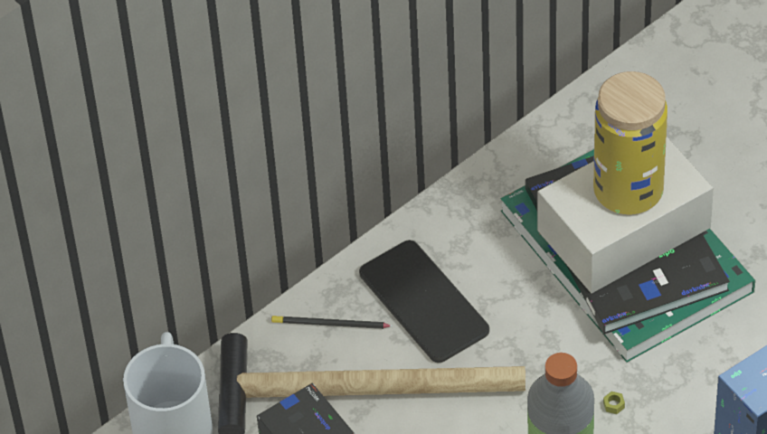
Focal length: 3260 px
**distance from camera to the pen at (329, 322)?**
3.28 m, roughly.

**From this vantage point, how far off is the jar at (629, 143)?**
It's 3.13 m away.

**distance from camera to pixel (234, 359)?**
I'd say 3.24 m.

